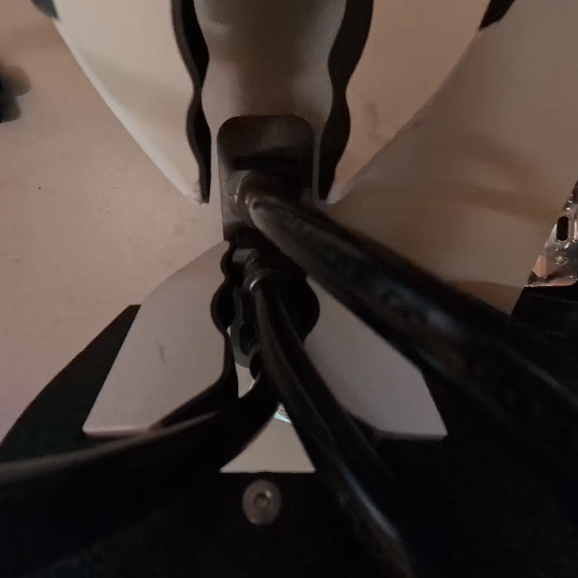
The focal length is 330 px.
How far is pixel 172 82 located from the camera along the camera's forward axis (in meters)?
0.066

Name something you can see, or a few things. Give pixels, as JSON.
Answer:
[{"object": "thick black cord", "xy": [404, 302]}]

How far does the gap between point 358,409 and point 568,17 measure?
7.00 inches

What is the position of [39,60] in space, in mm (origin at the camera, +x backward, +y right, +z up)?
(-128, -106, 97)

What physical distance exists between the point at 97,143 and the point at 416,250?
164 mm

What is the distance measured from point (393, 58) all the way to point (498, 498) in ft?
0.268

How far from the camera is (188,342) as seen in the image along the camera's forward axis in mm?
80

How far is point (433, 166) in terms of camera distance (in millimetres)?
158

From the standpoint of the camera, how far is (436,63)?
0.068 meters

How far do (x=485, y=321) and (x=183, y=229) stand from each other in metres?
0.145

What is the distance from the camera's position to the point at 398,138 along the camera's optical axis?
0.152 metres

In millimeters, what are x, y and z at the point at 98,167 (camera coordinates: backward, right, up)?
(-148, -91, 58)

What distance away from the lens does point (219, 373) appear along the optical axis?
73mm

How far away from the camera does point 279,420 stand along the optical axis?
221 millimetres

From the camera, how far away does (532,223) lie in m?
0.174
